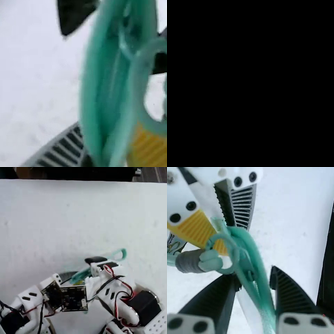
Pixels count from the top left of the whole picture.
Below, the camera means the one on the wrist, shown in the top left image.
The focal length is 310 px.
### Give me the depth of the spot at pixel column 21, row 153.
32.1 cm from the camera.

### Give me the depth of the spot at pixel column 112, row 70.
11.0 cm from the camera.

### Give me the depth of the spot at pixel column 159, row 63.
11.0 cm from the camera.

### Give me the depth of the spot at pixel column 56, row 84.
37.1 cm from the camera.

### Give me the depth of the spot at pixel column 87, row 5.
11.4 cm from the camera.

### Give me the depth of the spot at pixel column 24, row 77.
39.5 cm from the camera.

